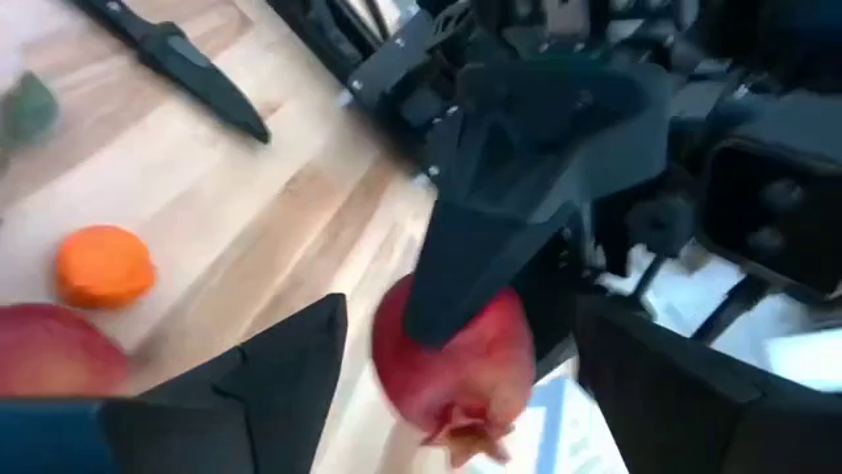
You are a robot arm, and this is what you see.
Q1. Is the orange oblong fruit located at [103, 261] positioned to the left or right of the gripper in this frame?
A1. Left.

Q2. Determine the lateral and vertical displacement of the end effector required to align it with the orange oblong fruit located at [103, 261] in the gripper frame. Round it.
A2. 17cm to the left, 3cm down.

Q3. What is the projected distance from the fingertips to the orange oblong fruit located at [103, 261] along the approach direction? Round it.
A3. 9cm.

